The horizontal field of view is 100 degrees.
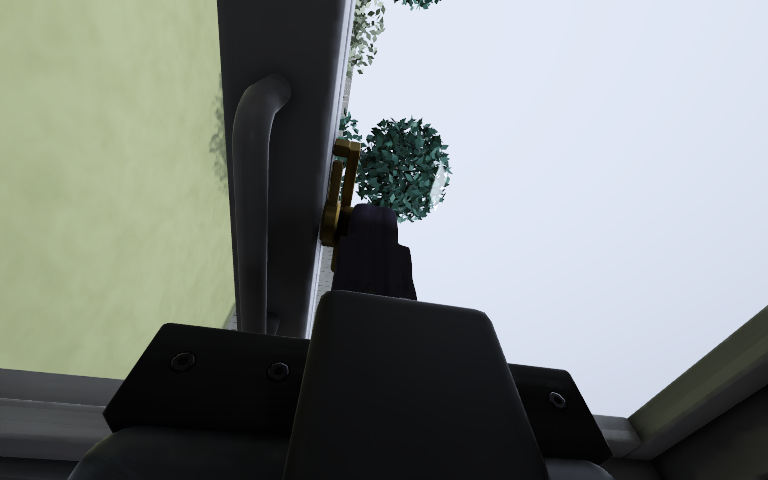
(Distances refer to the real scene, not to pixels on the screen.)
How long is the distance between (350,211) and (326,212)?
0.01 m

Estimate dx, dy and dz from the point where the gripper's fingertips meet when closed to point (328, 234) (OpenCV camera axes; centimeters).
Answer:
(-2.0, 0.2, -0.3)

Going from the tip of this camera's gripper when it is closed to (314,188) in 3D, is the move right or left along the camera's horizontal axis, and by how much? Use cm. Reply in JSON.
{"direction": "left", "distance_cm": 2.3}

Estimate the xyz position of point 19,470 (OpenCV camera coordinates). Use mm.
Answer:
(-300, 190, 267)

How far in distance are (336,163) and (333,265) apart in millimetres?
52

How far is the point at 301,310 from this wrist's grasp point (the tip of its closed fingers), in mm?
62

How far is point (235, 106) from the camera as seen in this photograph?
0.12 m

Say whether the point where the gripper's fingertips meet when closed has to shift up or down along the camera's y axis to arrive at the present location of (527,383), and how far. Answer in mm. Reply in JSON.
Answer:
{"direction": "down", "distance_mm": 38}

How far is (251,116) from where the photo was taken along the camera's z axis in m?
0.09

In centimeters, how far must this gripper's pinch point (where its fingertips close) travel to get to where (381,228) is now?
2.4

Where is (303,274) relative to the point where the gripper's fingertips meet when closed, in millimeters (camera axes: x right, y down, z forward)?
(-34, 22, 5)

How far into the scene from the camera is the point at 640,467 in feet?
1.25

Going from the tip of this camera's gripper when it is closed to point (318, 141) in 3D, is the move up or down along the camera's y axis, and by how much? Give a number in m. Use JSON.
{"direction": "up", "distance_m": 0.033}

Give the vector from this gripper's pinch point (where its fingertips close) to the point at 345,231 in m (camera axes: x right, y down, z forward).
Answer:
(-0.012, 0.001, 0.004)

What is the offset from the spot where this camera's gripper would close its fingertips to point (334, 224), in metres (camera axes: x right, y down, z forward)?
(-0.017, -0.002, -0.005)

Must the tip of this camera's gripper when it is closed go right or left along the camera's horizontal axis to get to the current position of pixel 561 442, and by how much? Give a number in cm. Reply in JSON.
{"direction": "right", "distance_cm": 4.2}

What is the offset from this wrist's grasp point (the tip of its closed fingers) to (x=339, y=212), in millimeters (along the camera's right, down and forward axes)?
(-15, -9, 3)

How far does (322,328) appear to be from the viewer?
0.05 metres

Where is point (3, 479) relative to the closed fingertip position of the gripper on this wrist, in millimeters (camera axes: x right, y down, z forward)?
(-304, 201, 107)

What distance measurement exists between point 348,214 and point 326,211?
0.037 ft
